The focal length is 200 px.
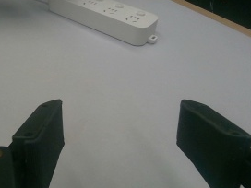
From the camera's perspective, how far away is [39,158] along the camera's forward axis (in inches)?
2.55

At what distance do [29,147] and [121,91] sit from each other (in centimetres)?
17.9

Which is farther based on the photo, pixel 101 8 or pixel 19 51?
pixel 101 8

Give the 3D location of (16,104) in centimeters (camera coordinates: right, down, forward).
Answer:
(-11.1, 1.1, 19.1)

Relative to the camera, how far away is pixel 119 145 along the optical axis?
18.4 centimetres

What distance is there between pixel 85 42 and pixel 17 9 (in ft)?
0.509

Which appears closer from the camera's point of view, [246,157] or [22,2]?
[246,157]

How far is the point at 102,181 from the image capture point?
157mm

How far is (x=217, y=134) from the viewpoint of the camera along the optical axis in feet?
0.269

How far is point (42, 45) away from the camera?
0.276m

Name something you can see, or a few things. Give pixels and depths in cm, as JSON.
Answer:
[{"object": "strip", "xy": [103, 11], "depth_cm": 32.4}]

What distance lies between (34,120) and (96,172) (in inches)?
3.97

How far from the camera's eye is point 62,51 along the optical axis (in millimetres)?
273

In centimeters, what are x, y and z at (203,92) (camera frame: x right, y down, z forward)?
(9.7, -0.1, 26.8)

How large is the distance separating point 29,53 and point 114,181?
0.651ft

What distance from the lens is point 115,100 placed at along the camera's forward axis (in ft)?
0.741

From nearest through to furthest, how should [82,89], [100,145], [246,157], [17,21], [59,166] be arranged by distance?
[246,157], [59,166], [100,145], [82,89], [17,21]

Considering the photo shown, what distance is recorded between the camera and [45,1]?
38.9cm
